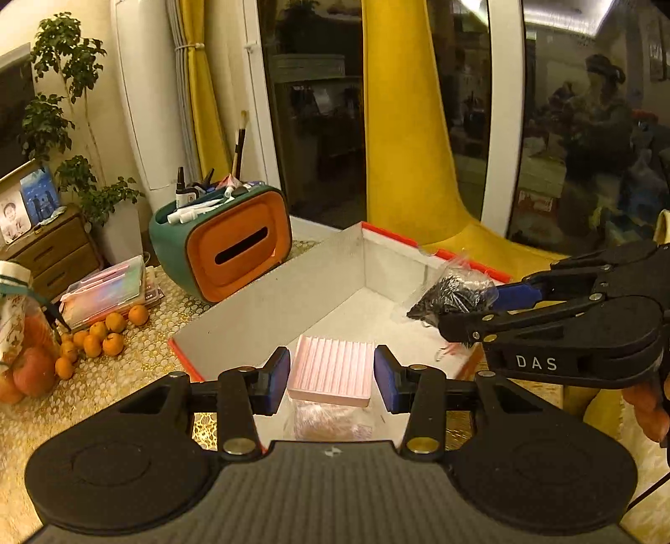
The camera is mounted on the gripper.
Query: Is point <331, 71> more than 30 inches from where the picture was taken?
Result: Yep.
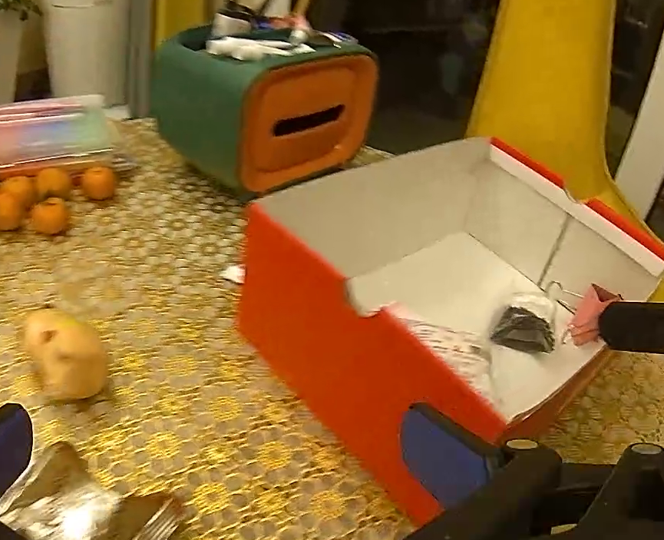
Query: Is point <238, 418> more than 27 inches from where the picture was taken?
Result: Nope.
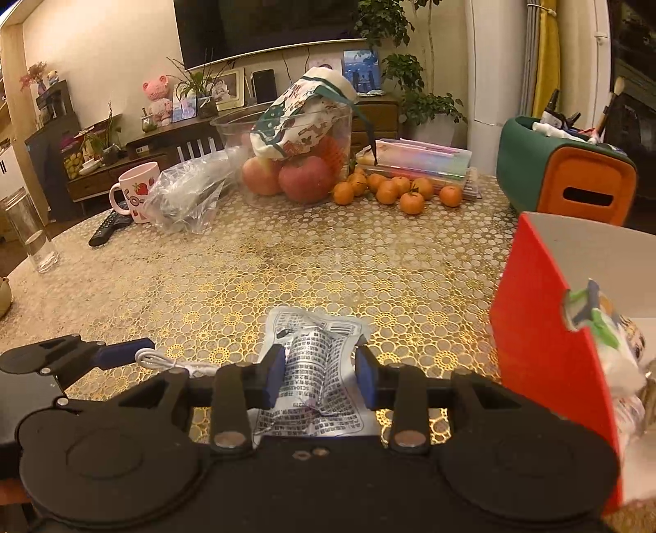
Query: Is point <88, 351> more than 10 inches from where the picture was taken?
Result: Nope.
